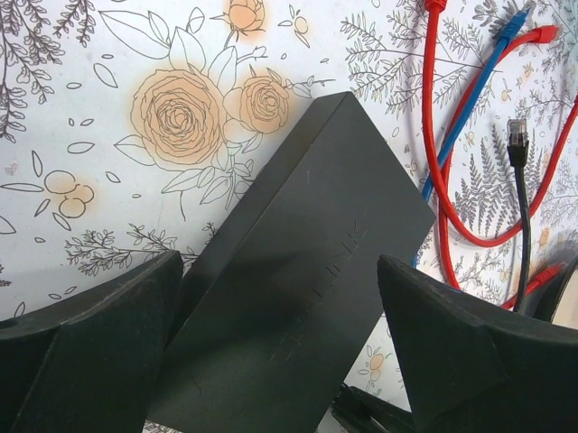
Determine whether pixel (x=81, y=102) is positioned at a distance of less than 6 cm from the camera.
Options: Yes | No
No
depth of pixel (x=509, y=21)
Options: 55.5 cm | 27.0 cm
27.0 cm
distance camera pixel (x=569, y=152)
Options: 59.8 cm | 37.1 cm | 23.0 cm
37.1 cm
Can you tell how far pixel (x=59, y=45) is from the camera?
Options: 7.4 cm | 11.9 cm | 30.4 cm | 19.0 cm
11.9 cm
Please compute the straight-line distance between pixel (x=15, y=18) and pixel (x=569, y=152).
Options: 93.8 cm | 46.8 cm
46.8 cm
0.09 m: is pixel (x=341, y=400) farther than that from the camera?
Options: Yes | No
Yes
